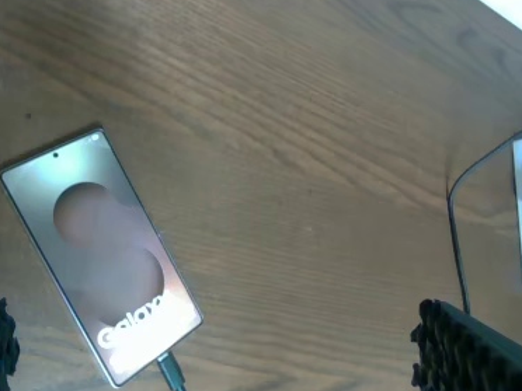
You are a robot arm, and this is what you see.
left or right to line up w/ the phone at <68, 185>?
left

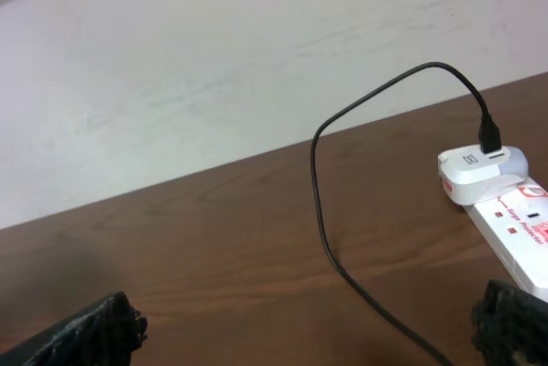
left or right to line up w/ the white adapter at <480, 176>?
right

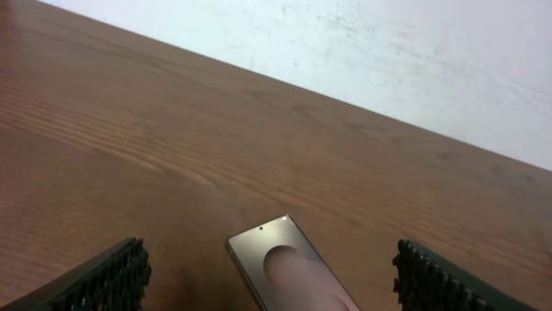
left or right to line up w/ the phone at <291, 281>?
right

